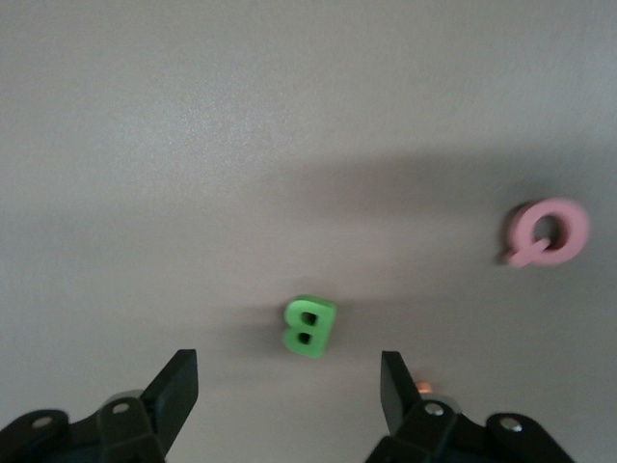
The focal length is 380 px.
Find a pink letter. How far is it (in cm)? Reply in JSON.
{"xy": [530, 250], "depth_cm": 18.2}
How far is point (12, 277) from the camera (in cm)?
21.8
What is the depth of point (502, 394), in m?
0.21
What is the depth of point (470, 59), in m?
0.17
